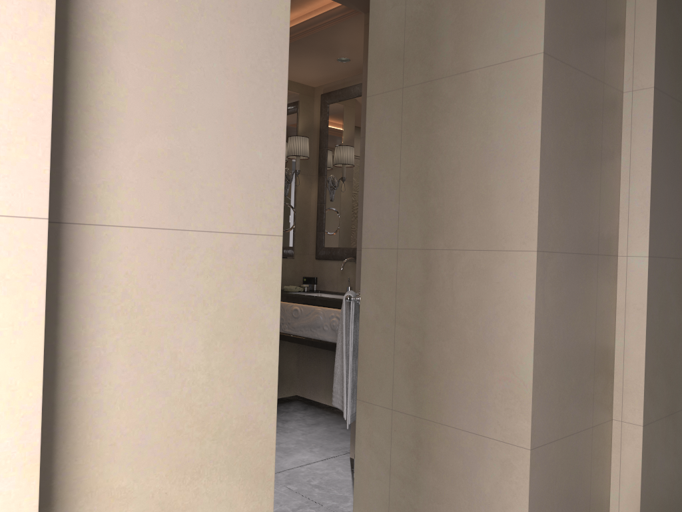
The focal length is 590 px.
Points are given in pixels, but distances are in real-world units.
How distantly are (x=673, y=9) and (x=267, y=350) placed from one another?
2171mm

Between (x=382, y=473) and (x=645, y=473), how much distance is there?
0.99m

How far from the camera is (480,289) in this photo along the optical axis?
2037 mm

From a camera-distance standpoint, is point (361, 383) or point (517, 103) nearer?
point (517, 103)

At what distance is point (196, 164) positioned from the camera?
3.52 ft

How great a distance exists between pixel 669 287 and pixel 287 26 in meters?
1.92

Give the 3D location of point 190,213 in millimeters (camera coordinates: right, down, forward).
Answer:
(-272, -78, 1068)

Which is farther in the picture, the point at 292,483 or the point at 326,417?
the point at 326,417

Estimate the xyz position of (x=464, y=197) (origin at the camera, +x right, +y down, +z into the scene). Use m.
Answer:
(0.44, -0.21, 2.09)

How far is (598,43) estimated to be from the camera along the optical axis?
2.14m

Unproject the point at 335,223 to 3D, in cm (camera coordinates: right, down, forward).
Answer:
(-4, -25, 455)

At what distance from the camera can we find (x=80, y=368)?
0.94m

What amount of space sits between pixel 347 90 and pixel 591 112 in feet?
8.51

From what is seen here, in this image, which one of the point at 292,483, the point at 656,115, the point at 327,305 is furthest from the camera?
the point at 327,305

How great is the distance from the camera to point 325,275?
15.3 ft

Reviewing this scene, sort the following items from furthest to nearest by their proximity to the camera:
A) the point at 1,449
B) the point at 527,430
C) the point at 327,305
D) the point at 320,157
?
the point at 320,157 → the point at 327,305 → the point at 527,430 → the point at 1,449

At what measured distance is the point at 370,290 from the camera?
243 cm

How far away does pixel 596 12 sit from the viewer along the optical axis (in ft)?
6.97

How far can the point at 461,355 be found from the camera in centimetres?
209

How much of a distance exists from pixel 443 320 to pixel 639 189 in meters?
0.90

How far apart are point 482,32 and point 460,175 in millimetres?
499

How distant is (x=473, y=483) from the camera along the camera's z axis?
2037 mm

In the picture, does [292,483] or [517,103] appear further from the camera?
[292,483]
